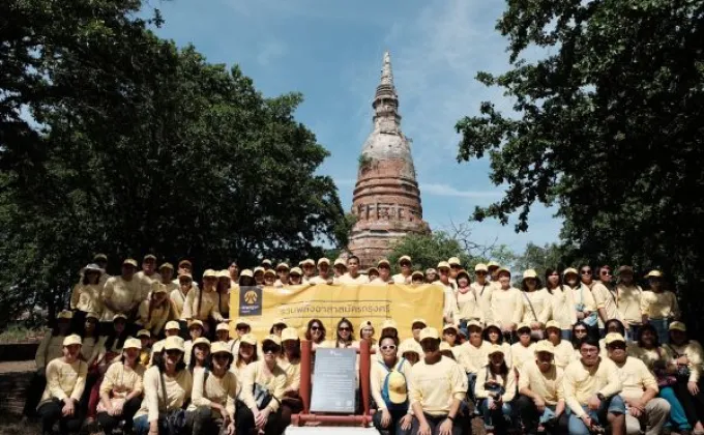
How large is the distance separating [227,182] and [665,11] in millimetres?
14822

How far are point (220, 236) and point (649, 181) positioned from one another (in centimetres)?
1335

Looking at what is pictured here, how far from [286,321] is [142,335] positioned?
243 cm

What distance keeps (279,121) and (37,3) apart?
14567 millimetres

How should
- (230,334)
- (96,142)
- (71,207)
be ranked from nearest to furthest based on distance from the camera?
(230,334) → (96,142) → (71,207)

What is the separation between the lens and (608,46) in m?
9.73

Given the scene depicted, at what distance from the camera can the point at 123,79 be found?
12.3 metres

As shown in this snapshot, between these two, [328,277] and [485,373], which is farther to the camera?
[328,277]

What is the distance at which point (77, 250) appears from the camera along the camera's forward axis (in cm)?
1966

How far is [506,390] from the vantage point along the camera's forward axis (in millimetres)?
6961

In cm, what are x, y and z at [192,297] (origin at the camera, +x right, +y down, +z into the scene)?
(-251, 126, 914)

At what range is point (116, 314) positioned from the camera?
8812mm

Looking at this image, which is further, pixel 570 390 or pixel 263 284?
pixel 263 284

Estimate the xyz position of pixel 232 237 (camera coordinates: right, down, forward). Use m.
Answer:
(-4.37, 0.74, 21.28)

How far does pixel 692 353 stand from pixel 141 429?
22.6ft

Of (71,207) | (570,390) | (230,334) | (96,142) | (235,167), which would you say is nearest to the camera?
(570,390)

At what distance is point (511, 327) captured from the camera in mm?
8703

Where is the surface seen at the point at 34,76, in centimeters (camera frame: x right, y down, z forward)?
(-635, -283, 1166)

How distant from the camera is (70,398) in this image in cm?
707

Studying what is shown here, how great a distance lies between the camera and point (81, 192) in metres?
19.0

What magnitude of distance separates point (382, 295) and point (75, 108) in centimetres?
762

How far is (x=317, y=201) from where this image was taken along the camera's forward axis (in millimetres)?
23531

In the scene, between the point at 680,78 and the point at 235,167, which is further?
the point at 235,167
